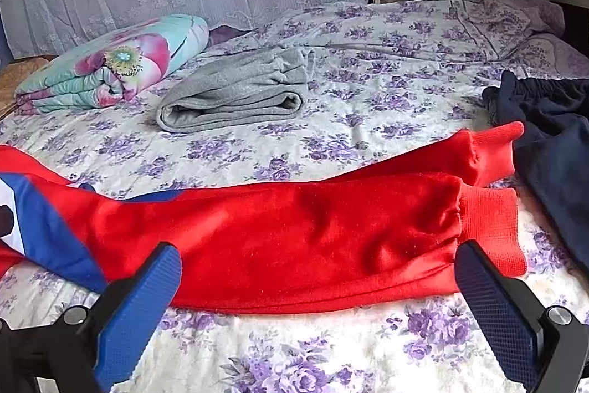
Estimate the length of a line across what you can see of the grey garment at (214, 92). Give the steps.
True size ≈ 22.5 cm
Edges: (162, 100), (308, 79)
Size in pixels = √((308 − 162)² + (100 − 79)²) = 148 px
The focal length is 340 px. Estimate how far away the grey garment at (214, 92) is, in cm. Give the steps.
Distance from the camera = focal length × true size / size in pixels = 340 × 22.5 / 148 = 51.7 cm
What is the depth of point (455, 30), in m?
0.759
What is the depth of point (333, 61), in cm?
71.4
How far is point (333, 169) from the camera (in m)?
0.360
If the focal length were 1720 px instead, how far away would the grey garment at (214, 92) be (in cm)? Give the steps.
Distance from the camera = focal length × true size / size in pixels = 1720 × 22.5 / 148 = 261.5 cm
